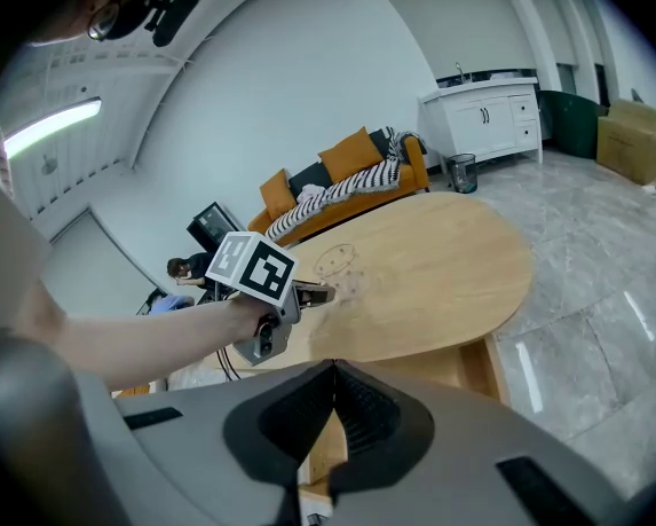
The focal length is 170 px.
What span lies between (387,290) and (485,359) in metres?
0.206

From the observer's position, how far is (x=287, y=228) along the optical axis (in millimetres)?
1620

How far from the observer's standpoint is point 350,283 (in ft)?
1.072

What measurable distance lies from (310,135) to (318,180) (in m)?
0.489

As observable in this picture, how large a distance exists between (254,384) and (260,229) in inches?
72.88

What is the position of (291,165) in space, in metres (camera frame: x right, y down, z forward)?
(-0.418, -1.102, 1.826)

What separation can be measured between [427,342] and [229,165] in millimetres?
2533

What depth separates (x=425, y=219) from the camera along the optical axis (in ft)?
1.322

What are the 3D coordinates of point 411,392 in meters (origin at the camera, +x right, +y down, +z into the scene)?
(0.041, 0.064, 0.067)

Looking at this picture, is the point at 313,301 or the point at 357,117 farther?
the point at 357,117

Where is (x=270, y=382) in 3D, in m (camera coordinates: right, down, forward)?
(-0.031, 0.062, 0.077)

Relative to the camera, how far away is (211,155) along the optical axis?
1.796 m

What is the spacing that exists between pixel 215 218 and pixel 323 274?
8.219 feet

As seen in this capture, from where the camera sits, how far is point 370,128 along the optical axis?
4.854 feet

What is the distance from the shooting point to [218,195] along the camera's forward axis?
213.6 cm

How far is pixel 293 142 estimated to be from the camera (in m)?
1.666

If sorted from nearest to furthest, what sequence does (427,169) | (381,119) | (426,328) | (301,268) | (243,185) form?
(426,328) → (301,268) → (381,119) → (427,169) → (243,185)

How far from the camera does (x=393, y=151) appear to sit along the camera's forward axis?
1434mm

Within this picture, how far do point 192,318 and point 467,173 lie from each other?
1.718m

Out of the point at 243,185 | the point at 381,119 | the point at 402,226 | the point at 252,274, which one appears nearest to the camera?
the point at 252,274

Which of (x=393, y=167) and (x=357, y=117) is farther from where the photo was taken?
(x=357, y=117)

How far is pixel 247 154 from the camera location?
177.7cm

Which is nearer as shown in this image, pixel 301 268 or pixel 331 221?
pixel 301 268
